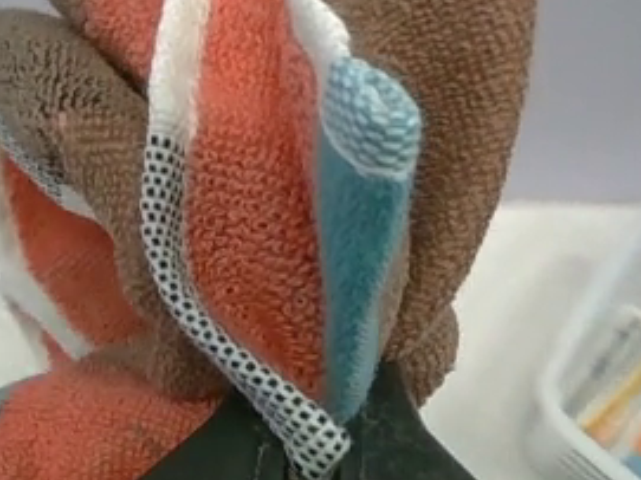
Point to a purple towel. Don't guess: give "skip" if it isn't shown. skip
